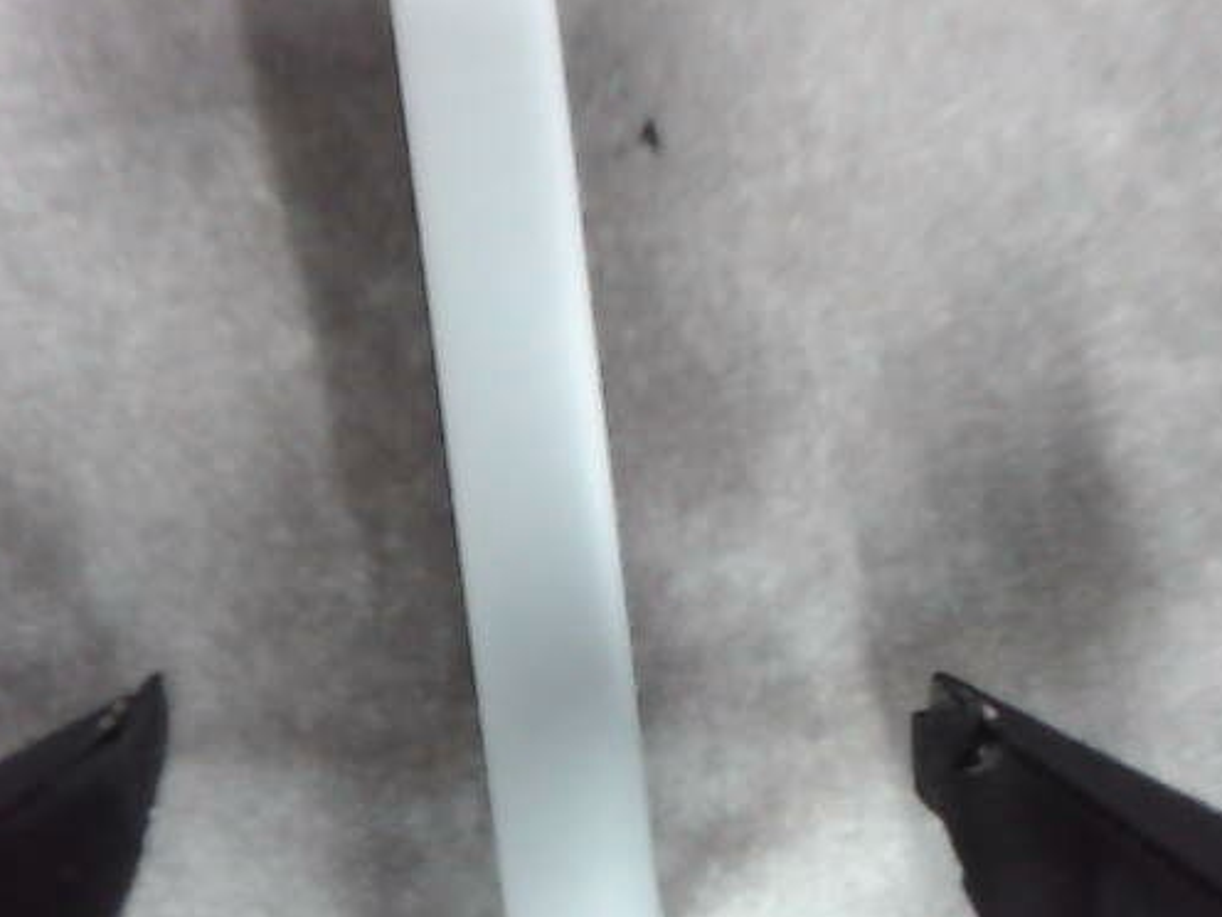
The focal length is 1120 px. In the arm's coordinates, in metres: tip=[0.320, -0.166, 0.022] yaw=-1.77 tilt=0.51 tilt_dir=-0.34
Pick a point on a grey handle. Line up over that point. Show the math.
Grey handle: pixel (518, 513)
Spot straight below the gripper: (547, 715)
Offset right in the image ≈ -0.005 m
Offset up in the image ≈ 0.023 m
Image right, in the arm's axes = (cos(yaw), sin(yaw)) = (cos(-1.77), sin(-1.77)) = (-0.198, -0.980)
Image up, in the arm's axes = (-sin(yaw), cos(yaw)) = (0.980, -0.198)
Move = offset right · image right + offset up · image up = -0.005 · (-0.198, -0.980) + 0.023 · (0.980, -0.198) = (0.024, 0.000) m
Goal = tip + move = (0.320, -0.166) + (0.024, 0.000) = (0.344, -0.166) m
Distance to move = √(0.024² + 0.000²) = 0.024 m
Lined up to begin with (within 0.02 m)? 0.024 ≥ 0.02, so no
